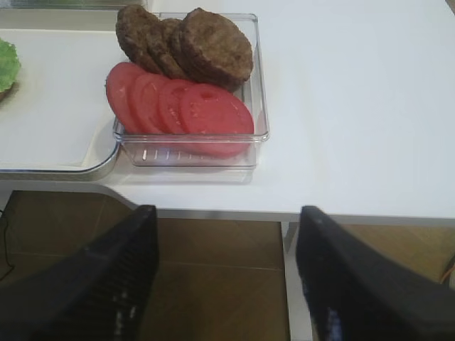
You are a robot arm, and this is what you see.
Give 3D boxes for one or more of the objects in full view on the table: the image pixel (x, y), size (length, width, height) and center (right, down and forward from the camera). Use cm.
1. clear plastic container: [148, 150], [19.1, 13.5, 4.5], [-2.6, -9.0, 36.5] cm

